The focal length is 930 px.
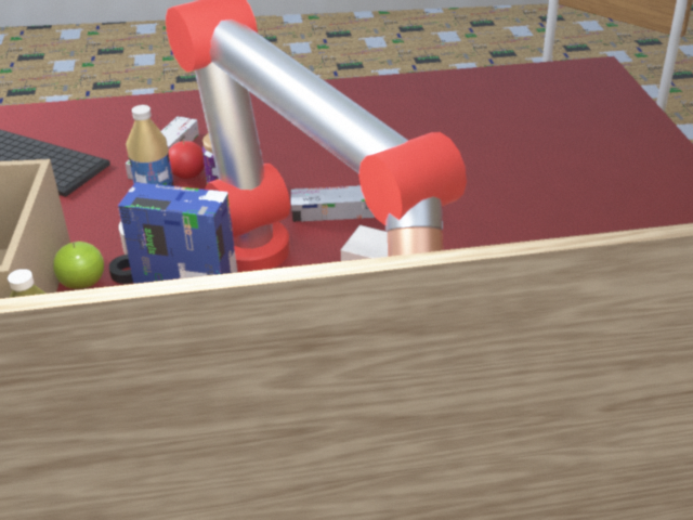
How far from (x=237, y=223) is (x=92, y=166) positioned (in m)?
0.470

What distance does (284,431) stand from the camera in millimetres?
1001

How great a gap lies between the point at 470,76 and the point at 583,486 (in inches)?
48.03

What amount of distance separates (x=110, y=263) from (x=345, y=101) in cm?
53.1

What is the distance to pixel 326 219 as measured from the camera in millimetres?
1679

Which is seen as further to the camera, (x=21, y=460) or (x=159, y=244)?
(x=159, y=244)

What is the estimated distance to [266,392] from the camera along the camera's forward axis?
963mm

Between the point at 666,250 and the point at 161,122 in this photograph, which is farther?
the point at 161,122

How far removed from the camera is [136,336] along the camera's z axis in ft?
2.927

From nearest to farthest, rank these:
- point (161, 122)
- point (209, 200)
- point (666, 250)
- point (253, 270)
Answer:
point (666, 250) < point (209, 200) < point (253, 270) < point (161, 122)

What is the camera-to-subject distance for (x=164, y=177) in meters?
1.643

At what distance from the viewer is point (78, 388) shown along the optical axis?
92.0 cm

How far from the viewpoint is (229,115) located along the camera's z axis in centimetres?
144.2

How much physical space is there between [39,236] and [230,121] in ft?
1.131

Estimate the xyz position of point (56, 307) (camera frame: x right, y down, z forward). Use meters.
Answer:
(-0.265, 0.043, 0.858)

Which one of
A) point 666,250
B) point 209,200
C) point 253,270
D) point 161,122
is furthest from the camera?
point 161,122

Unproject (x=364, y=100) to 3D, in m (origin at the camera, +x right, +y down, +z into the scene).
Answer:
(0.040, -0.353, 2.051)

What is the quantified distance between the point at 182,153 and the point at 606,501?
1.008 meters

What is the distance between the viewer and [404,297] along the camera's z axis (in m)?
0.914

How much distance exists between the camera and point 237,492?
1048 millimetres

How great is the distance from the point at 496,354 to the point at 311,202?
74.4 centimetres

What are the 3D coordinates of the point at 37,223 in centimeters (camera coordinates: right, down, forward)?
(-47.6, -5.6, 144.8)
